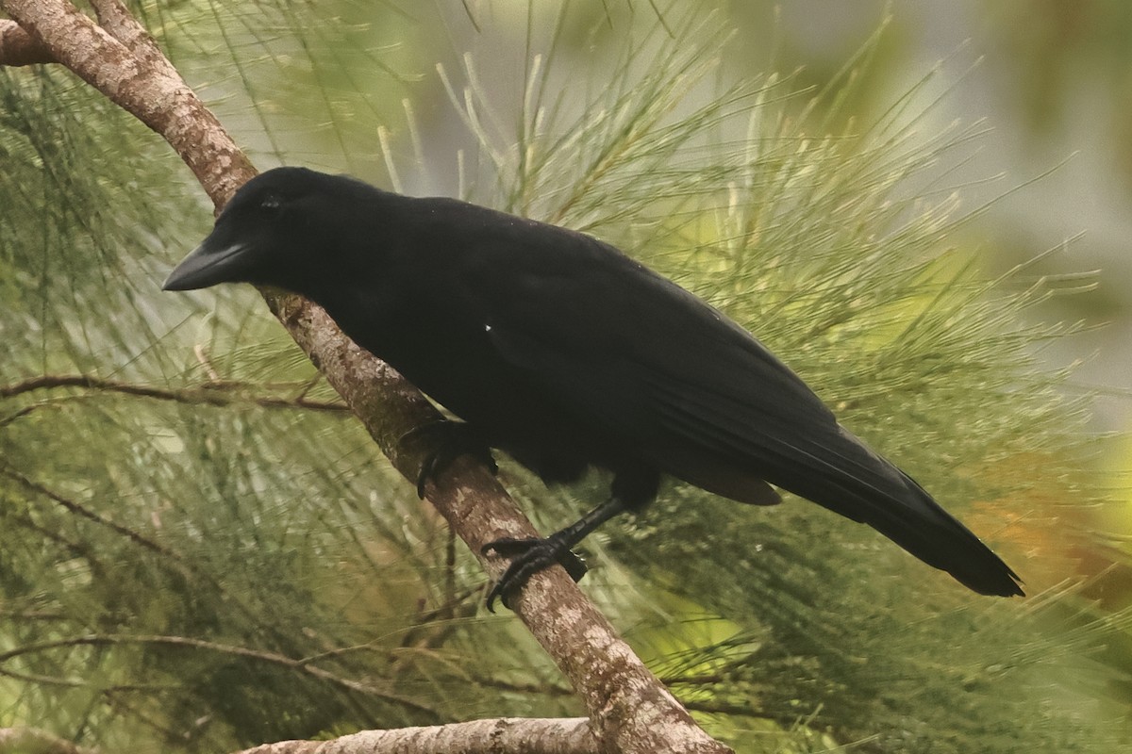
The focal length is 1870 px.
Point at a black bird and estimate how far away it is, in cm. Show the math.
Location: (565, 364)
Edges: (225, 208), (1013, 574)
Size in pixels = sqrt((1013 - 225)**2 + (574 - 208)**2) = 869 px
Real size ~ 36.0 cm
Distance = focal length * real size / size in pixels = 1870 * 36.0 / 869 = 77.5 cm
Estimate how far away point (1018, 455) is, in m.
0.804
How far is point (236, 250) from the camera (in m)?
0.752
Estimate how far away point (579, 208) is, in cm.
85.4
